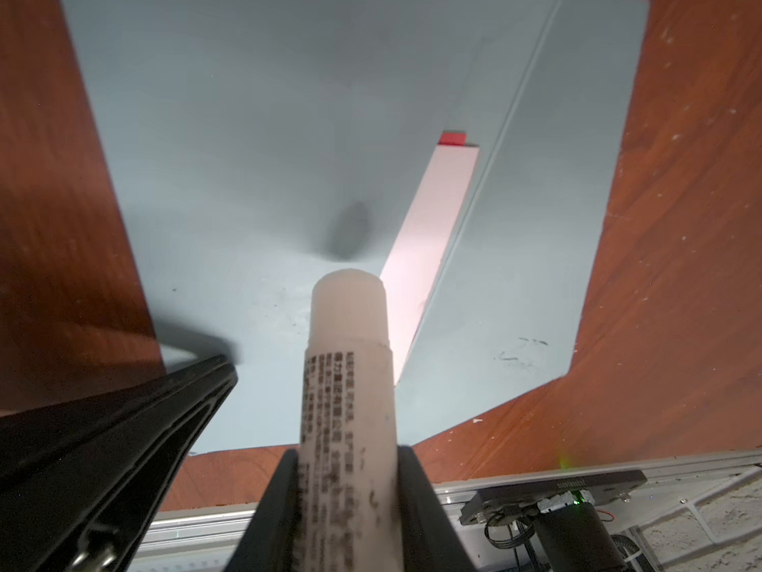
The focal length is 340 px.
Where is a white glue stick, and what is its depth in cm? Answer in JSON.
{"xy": [348, 534], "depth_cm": 7.1}
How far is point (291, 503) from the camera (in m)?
0.08
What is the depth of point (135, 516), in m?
0.13
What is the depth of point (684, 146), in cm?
11.9
